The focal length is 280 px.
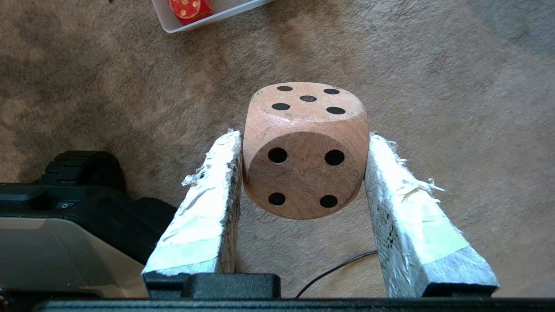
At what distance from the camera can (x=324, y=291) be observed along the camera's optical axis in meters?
0.61

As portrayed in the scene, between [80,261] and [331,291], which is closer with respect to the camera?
[80,261]

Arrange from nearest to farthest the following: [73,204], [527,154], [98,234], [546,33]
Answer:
1. [98,234]
2. [73,204]
3. [546,33]
4. [527,154]

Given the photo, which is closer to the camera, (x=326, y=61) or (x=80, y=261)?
(x=80, y=261)

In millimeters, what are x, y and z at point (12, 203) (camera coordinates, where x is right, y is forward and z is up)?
(-284, 297, -49)

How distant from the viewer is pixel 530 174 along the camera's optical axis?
1.753 ft

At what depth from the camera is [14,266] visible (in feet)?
0.95

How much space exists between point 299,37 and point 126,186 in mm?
427

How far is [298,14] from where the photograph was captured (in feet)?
1.47

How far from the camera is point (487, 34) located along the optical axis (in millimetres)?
455

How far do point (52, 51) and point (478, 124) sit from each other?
2.499ft

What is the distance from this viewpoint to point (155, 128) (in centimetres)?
50.8

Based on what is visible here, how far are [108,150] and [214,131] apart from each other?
208mm

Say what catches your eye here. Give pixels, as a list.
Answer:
- clear box (173, 27)
- red die (190, 7)
- tan die (303, 151)
- thin black cable (338, 266)

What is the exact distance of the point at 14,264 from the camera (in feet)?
0.95

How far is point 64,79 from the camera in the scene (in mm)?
485

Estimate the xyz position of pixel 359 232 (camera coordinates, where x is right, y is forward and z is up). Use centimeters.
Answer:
(16.6, 56.3, -15.1)

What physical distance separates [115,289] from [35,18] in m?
0.46
